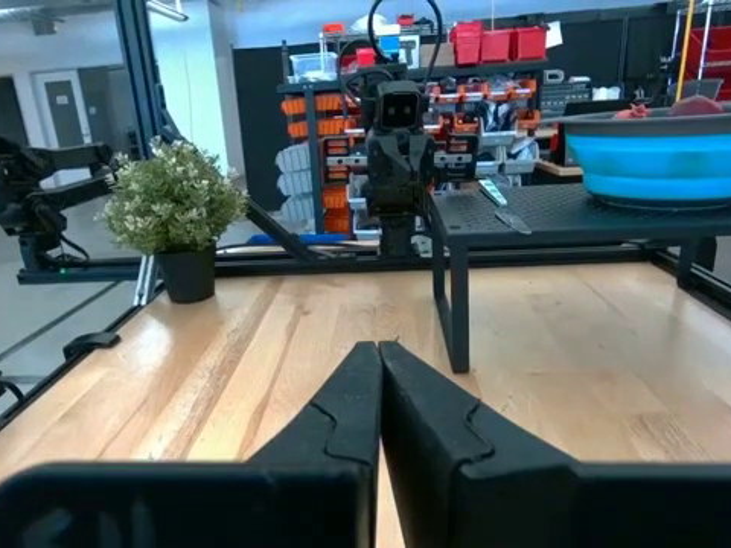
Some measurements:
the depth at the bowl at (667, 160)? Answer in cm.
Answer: Estimated at 42.9 cm.
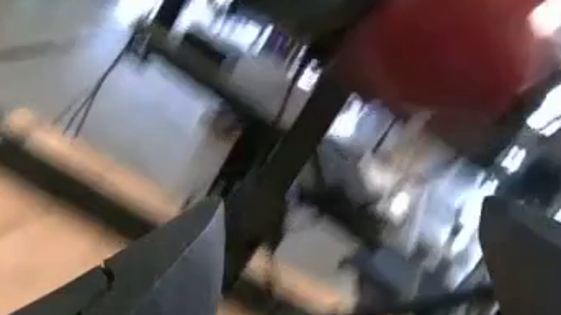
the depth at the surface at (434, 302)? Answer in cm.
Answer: Estimated at 68.9 cm.
